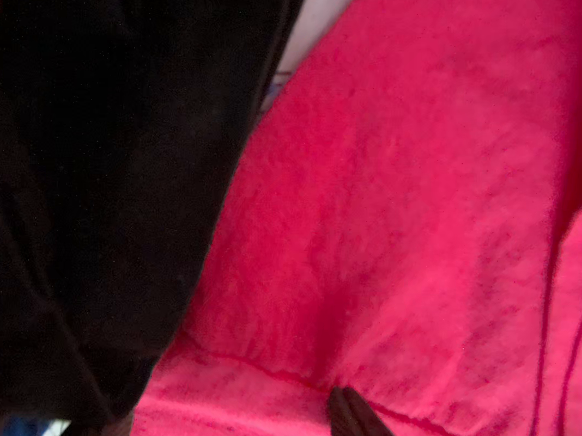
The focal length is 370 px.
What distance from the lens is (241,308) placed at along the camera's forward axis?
93 mm

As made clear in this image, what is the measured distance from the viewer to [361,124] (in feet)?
0.306

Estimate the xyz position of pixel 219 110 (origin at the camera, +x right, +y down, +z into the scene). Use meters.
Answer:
(-0.012, -0.017, 0.060)

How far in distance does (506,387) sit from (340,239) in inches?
2.35

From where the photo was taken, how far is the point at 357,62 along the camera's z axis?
0.090m

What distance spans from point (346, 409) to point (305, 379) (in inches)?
0.58

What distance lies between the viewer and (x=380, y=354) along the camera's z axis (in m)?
0.104

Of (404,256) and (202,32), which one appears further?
(404,256)

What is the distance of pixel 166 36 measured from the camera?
0.186 ft

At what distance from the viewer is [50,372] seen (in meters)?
0.060

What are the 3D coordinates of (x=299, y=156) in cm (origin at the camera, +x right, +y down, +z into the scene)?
(0.1, -1.4, 9.1)

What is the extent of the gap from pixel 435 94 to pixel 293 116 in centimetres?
3.5

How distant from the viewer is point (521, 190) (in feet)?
0.335

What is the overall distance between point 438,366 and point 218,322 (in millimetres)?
61

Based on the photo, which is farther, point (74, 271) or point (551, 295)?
point (551, 295)

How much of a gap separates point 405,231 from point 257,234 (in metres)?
0.038

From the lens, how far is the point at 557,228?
0.339 feet

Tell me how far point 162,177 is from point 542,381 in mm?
109

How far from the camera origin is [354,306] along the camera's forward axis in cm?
10.0

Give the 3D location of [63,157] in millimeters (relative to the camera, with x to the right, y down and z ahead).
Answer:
(-41, -10, 60)

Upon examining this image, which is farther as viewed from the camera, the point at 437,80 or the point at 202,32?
the point at 437,80
